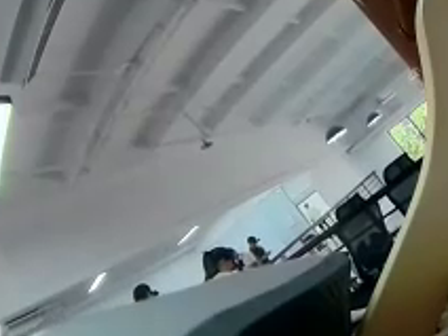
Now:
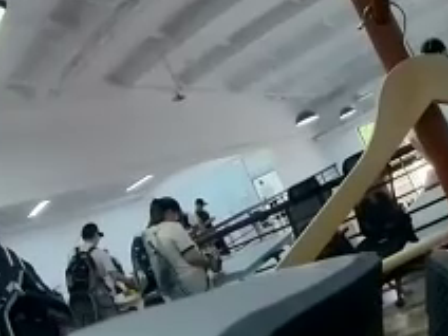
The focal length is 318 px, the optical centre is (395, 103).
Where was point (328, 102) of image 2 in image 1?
[353, 113]
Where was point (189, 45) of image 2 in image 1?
[204, 91]
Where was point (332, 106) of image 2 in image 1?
[358, 116]
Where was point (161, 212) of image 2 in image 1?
[215, 263]
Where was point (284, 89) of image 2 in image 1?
[307, 111]
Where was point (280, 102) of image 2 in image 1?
[306, 125]
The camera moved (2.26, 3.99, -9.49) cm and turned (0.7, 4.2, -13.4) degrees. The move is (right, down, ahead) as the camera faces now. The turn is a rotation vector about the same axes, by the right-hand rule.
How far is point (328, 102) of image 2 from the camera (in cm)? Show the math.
Match in image 1: (353, 113)
Lens distortion: small
Without the rotation = (353, 113) rotated by (-0.7, -4.2, 13.4) degrees = (328, 104)
Parallax in y = 104 - 102 = 2 px, too small to triangulate
Depth by eye: about 511.5 cm
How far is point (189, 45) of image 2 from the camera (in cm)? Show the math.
Match in image 1: (204, 91)
Lens distortion: too large to triangulate
Depth by eye: about 378.3 cm
